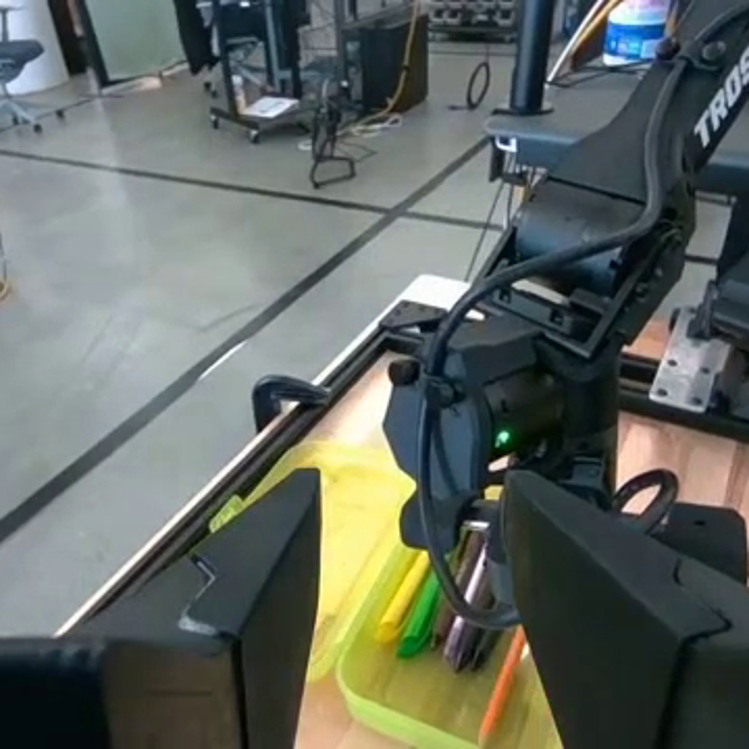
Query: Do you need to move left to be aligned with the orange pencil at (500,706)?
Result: no
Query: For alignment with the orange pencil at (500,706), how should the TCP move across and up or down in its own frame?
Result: You'd move 8.3 cm right and 28.1 cm down.
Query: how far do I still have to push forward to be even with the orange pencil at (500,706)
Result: That'd be 23.0 cm.
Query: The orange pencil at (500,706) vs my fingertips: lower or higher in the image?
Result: In the image, the orange pencil at (500,706) appears lower than the fingertips.
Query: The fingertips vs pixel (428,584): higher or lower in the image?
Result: In the image, the fingertips appear higher than pixel (428,584).
